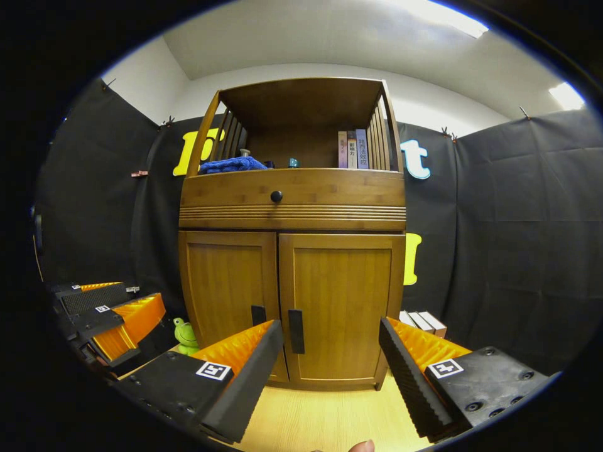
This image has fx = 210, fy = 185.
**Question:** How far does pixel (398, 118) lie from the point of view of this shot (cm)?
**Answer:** 103.7

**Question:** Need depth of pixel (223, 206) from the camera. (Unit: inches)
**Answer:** 18.0

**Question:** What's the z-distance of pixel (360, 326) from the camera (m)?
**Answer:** 0.411

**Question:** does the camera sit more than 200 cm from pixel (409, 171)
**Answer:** no

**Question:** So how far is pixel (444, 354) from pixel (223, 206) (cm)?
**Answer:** 48.9

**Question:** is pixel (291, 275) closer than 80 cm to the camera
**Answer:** yes

